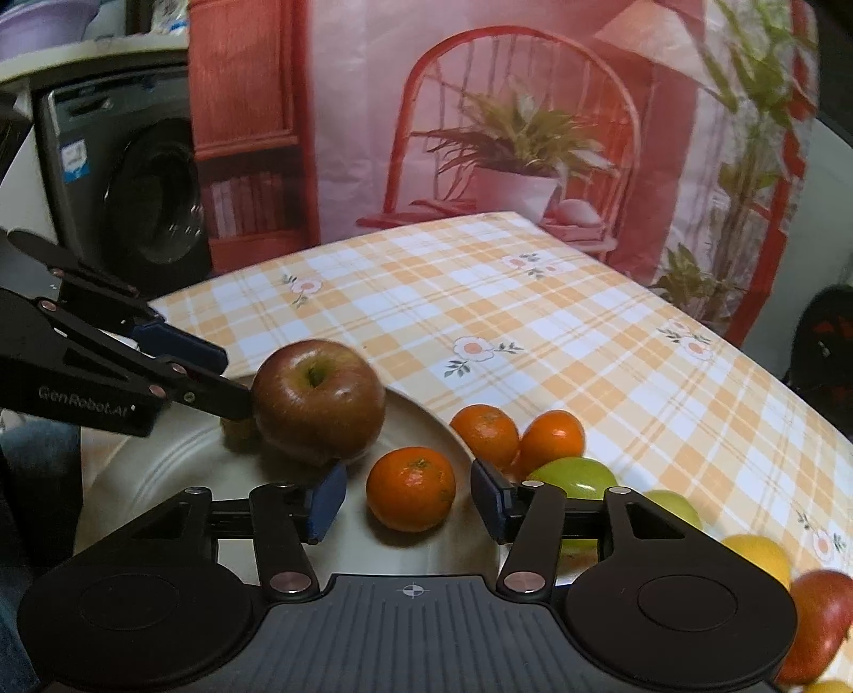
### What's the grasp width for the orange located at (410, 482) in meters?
about 0.038 meters

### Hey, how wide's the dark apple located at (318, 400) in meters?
about 0.062 meters

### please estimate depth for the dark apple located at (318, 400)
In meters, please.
about 0.169 meters

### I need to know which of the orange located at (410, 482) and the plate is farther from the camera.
the plate

